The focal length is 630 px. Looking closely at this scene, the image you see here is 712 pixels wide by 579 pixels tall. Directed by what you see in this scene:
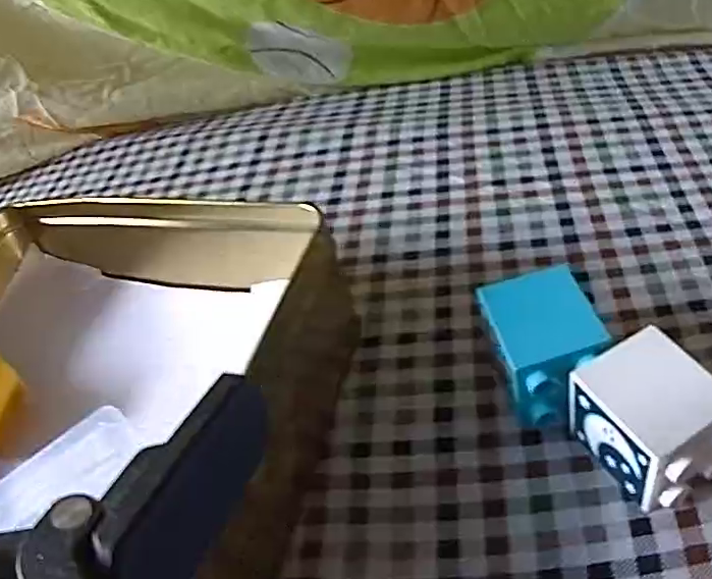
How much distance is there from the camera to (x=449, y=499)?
0.597 feet

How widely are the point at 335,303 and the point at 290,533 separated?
80mm

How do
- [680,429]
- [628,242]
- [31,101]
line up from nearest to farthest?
[680,429], [628,242], [31,101]

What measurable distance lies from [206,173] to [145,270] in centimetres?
10.4

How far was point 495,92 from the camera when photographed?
0.367 metres

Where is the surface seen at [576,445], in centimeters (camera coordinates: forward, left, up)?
(18.3, -6.6, -5.1)

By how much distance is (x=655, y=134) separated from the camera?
29.7 centimetres

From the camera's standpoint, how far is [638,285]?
0.738 ft

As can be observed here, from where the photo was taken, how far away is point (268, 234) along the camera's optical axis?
236 millimetres

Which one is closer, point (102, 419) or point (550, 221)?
point (102, 419)

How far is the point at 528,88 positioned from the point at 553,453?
0.259 m

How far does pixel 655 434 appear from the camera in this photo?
144 millimetres

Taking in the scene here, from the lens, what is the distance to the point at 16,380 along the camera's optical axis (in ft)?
0.756

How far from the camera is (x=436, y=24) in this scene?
352 mm

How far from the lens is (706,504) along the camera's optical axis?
0.505ft

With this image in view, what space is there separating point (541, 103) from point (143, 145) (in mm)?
272

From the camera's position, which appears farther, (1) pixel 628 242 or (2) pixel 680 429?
(1) pixel 628 242

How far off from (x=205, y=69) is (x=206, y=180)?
3.44 inches

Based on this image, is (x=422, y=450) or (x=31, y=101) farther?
(x=31, y=101)

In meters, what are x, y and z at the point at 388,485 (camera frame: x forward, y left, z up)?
(0.191, -0.008, -0.062)

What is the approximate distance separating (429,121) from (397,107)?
0.119 ft

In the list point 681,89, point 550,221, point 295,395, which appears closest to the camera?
point 295,395

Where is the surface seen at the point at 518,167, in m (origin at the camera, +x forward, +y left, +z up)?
(0.301, -0.081, 0.061)
